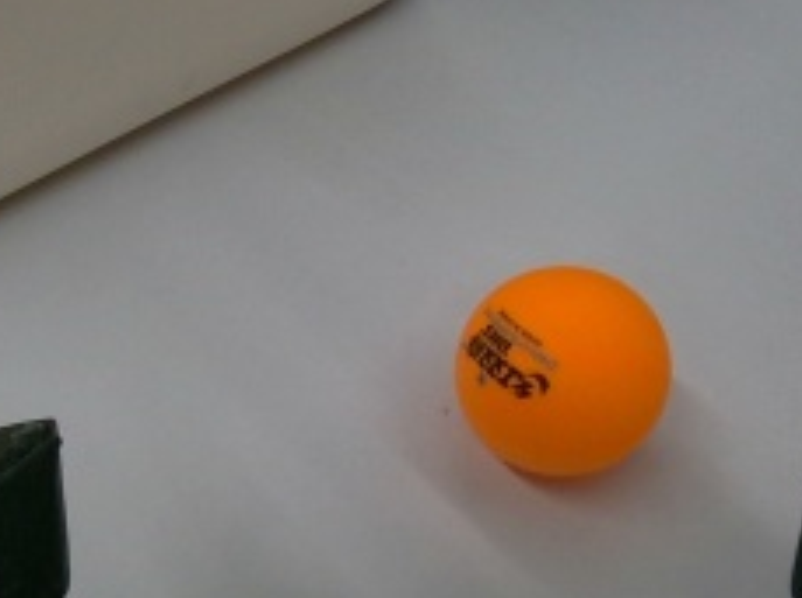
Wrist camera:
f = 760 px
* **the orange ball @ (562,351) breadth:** 3.8 cm
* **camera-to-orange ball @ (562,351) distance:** 13.0 cm
